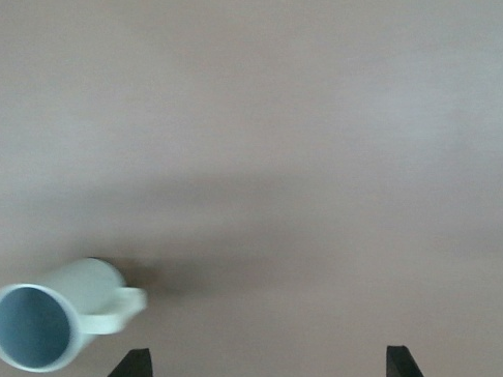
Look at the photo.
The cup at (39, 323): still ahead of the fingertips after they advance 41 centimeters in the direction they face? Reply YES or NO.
NO
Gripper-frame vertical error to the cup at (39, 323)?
down by 7.9 centimeters
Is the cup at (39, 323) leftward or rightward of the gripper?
left
